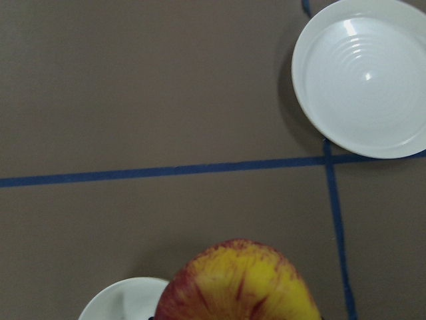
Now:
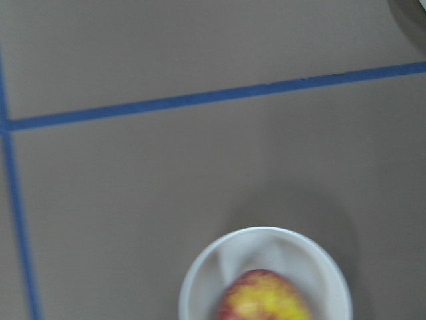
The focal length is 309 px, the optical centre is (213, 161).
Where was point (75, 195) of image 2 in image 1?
out of view
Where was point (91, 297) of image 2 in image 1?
out of view
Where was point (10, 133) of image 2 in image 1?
out of view
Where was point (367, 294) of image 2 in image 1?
out of view
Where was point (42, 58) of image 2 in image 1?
out of view
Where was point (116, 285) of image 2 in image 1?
out of view
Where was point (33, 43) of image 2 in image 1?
out of view
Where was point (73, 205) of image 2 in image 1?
out of view
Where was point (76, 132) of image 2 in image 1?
out of view
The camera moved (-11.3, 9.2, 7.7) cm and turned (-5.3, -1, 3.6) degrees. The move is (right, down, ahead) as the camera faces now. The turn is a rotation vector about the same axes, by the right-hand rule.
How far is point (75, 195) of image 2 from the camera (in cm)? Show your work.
In image 1: out of view, so can't triangulate
Depth by eye ≈ 25.6 cm
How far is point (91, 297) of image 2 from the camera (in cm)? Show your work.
In image 1: out of view, so can't triangulate
Depth by eye ≈ 25.4 cm
